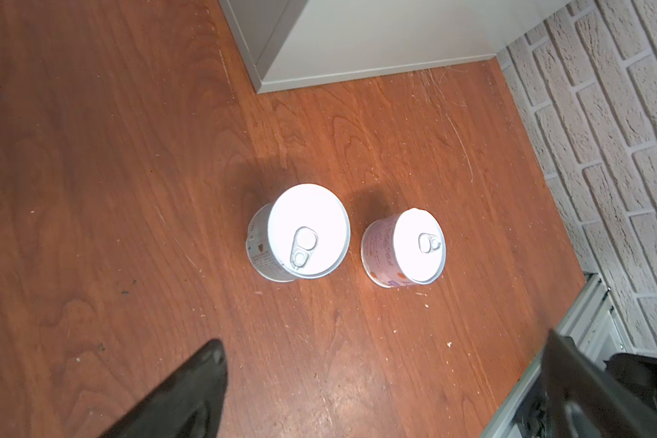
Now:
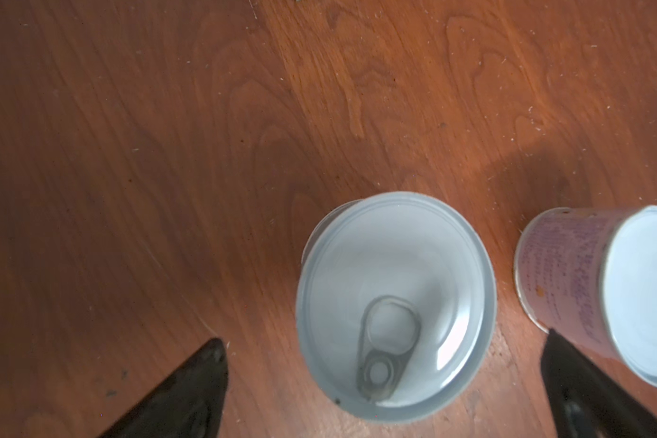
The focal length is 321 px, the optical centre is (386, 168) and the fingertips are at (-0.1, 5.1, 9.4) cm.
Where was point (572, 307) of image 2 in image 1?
[383, 252]
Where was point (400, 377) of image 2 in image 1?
[308, 261]
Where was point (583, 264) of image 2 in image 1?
[388, 231]
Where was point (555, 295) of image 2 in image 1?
[377, 251]
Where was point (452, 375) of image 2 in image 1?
[331, 263]
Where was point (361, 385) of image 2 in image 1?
[291, 261]
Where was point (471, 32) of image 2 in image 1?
[345, 126]
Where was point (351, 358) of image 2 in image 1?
[288, 251]
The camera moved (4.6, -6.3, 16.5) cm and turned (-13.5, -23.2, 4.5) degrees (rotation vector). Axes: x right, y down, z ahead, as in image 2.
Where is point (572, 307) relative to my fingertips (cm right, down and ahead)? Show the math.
Same point in image 1: (383, 252)
Lens distortion: small
Without the rotation = (383, 252) rotated by (13.5, 23.2, -4.5) degrees = (522, 172)
Disparity in y = 172 - 307 = -135 px
Pixels from centre = 172 - 168 = 4 px
Depth = (focal length * move down - pixels from centre * move ahead) / disparity = (321 * (-6.3) - 4 * 16.5) / (-135) = (-2022.3 - 66) / (-135) = -2088.3 / (-135) = 15.5 cm
Right of the camera ~ 9.1 cm
Down from the camera ~ 6.3 cm
Offset = (right, down, depth) - fingertips = (9.1, 6.3, 15.5) - (-0.1, 5.1, 9.4) = (9.2, 1.2, 6.1) cm
Is that point where the fingertips would close? no
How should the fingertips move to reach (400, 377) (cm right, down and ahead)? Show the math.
Same point in image 1: (308, 261)
Lens distortion: small
Without the rotation = (308, 261) rotated by (13.5, 23.2, -4.5) degrees = (445, 182)
Disparity in y = 182 - 377 = -195 px
Pixels from centre = 182 - 168 = 14 px
Depth = (focal length * move down - pixels from centre * move ahead) / disparity = (321 * (-6.3) - 14 * 16.5) / (-195) = (-2022.3 - 231) / (-195) = -2253.3 / (-195) = 11.6 cm
Right of the camera ~ 0.5 cm
Down from the camera ~ 7.1 cm
Offset = (right, down, depth) - fingertips = (0.5, 7.1, 11.6) - (-0.1, 5.1, 9.4) = (0.6, 2.0, 2.2) cm
Is that point where the fingertips would close? no
